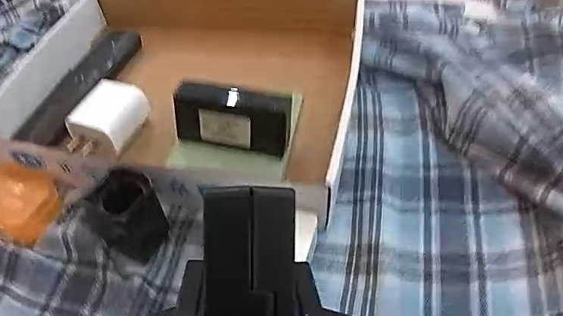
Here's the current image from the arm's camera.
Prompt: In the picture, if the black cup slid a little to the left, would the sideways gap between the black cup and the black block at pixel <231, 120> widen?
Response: yes

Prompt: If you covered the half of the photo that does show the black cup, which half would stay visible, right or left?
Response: right

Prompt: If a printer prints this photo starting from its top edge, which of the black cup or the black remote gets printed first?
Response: the black remote

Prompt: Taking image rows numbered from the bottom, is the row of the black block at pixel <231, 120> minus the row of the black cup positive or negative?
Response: positive

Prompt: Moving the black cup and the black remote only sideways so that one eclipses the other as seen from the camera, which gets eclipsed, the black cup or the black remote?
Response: the black remote

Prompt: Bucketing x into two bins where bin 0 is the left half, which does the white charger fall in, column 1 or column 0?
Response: column 0

